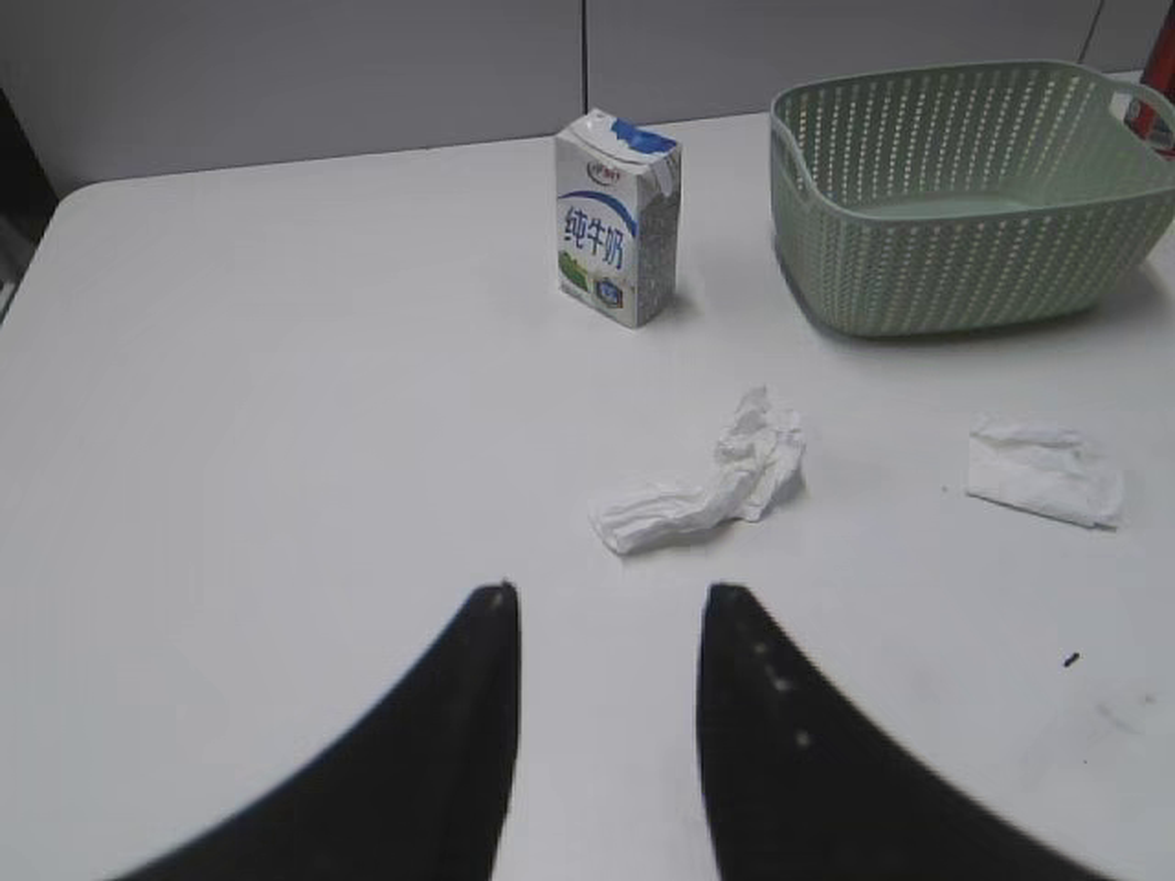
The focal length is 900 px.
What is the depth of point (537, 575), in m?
0.41
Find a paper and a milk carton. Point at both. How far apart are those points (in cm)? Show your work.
Paper: pixel (760, 445), depth ≈ 43.9 cm
Milk carton: pixel (617, 173), depth ≈ 46.2 cm
Offset in the image plane ≈ 15.4 cm
Depth offset = 46.2 − 43.9 = 2.3 cm
Straight-line distance = √(offset in the image plane² + depth offset²) = √(15.4² + 2.3²) = 15.6 cm
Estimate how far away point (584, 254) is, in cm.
52.2
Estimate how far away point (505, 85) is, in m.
0.67
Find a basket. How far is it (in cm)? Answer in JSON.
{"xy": [964, 197], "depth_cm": 62.8}
